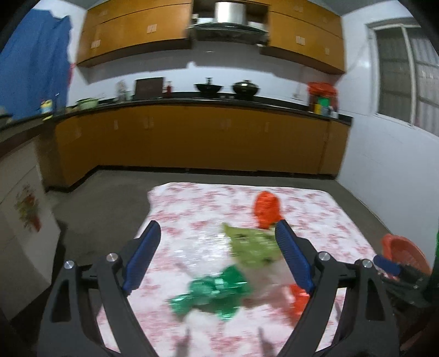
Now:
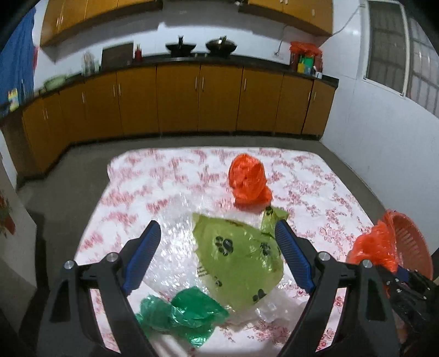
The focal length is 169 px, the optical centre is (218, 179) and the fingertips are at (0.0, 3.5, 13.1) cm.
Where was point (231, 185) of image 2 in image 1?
[255, 214]
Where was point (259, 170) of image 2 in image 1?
[276, 202]
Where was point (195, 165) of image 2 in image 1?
[228, 198]
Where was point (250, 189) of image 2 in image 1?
[269, 216]
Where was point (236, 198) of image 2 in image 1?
[258, 223]
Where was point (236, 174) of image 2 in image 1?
[259, 205]
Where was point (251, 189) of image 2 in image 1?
[269, 215]
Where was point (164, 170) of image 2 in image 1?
[203, 199]
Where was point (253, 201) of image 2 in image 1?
[271, 224]
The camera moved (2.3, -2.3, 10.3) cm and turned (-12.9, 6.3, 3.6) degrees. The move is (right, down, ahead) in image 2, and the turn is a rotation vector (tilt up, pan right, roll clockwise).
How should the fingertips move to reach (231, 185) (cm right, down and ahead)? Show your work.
In image 1: (255, 214)
Lens distortion: too large to triangulate
Estimated depth ~ 30.3 cm
Right of the camera = (x - centre x) * depth / focal length = (231 - 218) * 30.3 / 169 = 2.3 cm
Down from the camera = (y - centre y) * depth / focal length = (185 - 179) * 30.3 / 169 = 1.1 cm
Offset = (right, down, depth) - fingertips = (2.3, 1.1, 30.3) - (0.0, 3.5, 13.1) = (2.3, -2.4, 17.2) cm
Between the fingers? no
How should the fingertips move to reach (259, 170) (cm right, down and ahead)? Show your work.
In image 1: (276, 202)
Lens distortion: small
Without the rotation = (276, 202) rotated by (12.9, -6.3, -3.6) degrees = (256, 161)
Parallax in y = 161 - 170 = -9 px, too small to triangulate
Estimated depth ~ 24.9 cm
Right of the camera ~ 6.2 cm
Down from the camera ~ -1.4 cm
Offset = (right, down, depth) - fingertips = (6.2, -1.4, 24.9) - (0.0, 3.5, 13.1) = (6.2, -4.9, 11.8) cm
Between the fingers? no
